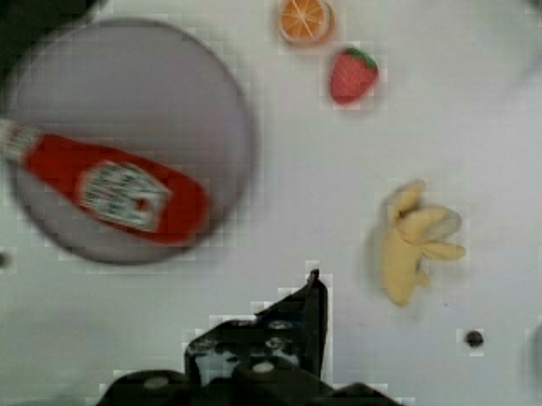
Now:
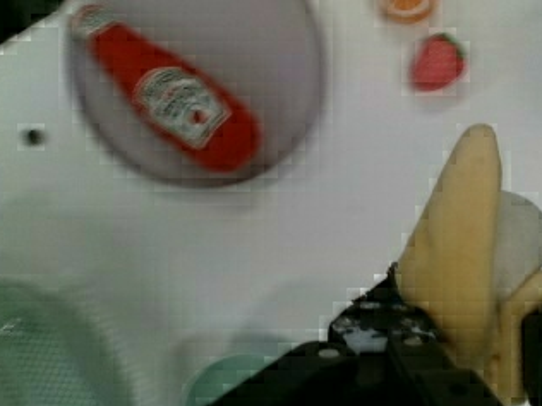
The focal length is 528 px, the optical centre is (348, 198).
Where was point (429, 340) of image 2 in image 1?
on the gripper
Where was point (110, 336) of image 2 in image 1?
hidden
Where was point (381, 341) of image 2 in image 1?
on the gripper
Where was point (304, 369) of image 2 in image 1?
on the gripper
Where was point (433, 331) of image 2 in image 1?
on the gripper
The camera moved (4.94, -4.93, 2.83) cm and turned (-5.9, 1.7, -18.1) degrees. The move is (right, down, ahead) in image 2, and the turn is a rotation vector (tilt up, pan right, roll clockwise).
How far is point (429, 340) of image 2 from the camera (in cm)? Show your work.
In image 1: it moves with the camera, so can't triangulate
Depth by eye ≈ 11.6 cm
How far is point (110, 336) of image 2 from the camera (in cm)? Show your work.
In image 1: hidden, so can't triangulate
Depth by eye ≈ 53.0 cm
